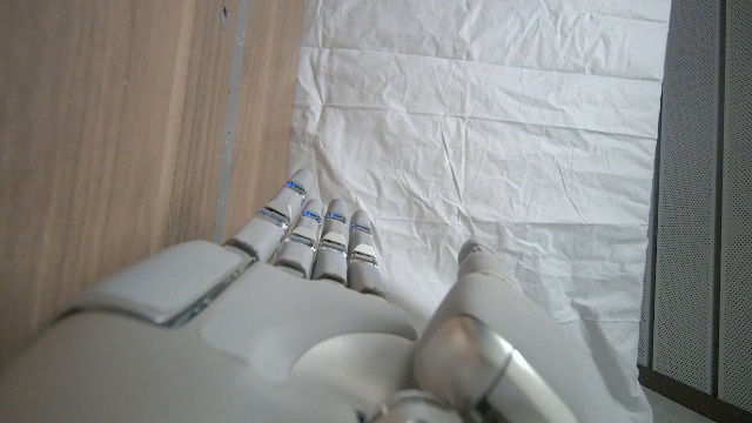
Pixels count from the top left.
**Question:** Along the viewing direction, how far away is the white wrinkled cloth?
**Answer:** Roughly 559 millimeters.

